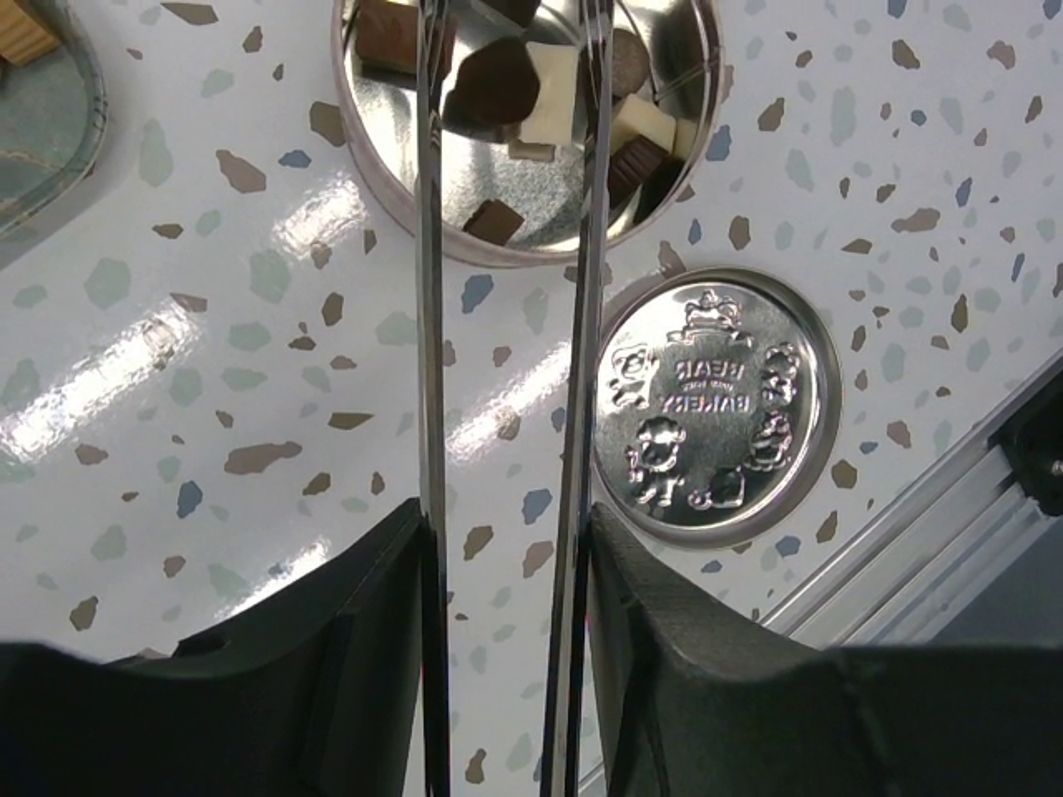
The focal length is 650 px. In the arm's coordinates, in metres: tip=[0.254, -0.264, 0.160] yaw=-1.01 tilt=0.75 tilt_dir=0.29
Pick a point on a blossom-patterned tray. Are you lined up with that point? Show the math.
Blossom-patterned tray: at (53, 100)
Where the gripper would land if lowered vertically: (441, 417)
Error right in the picture ~ -0.137 m
Error up in the picture ~ 0.120 m
Picture right, in the arm's axes = (cos(yaw), sin(yaw)) = (cos(-1.01), sin(-1.01)) = (0.532, -0.847)
Picture up, in the arm's axes = (-sin(yaw), cos(yaw)) = (0.847, 0.532)
Move = error right * picture right + error up * picture up = -0.137 * (0.532, -0.847) + 0.120 * (0.847, 0.532) = (0.029, 0.180) m
Target = tip + move = (0.254, -0.264) + (0.029, 0.180) = (0.283, -0.084) m
Distance to move = sqrt(0.029**2 + 0.180**2) = 0.182 m
Lined up (within 0.02 m)? 0.182 >= 0.02, so no
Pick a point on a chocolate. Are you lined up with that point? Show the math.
Chocolate: at (495, 223)
Where the gripper would land if lowered vertically: (441, 417)
Error right in the picture ~ 0.019 m
Error up in the picture ~ 0.080 m
Picture right, in the arm's axes = (cos(yaw), sin(yaw)) = (cos(-1.01), sin(-1.01)) = (0.532, -0.847)
Picture up, in the arm's axes = (-sin(yaw), cos(yaw)) = (0.847, 0.532)
Move = error right * picture right + error up * picture up = 0.019 * (0.532, -0.847) + 0.080 * (0.847, 0.532) = (0.078, 0.026) m
Target = tip + move = (0.254, -0.264) + (0.078, 0.026) = (0.332, -0.238) m
Distance to move = sqrt(0.078**2 + 0.026**2) = 0.082 m
Lined up (within 0.02 m)? 0.082 >= 0.02, so no
